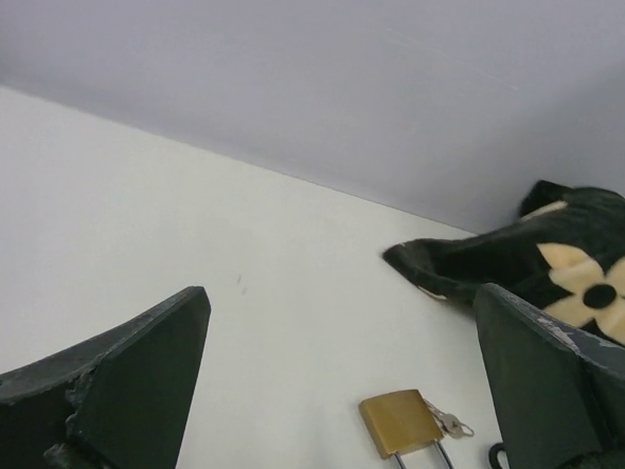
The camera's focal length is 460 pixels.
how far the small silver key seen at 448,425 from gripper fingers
Looks like 339 mm.
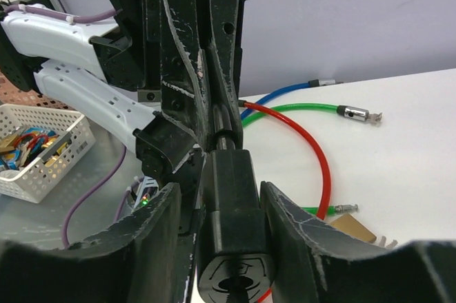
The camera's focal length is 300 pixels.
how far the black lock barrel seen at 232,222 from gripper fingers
Looks like 48 mm.
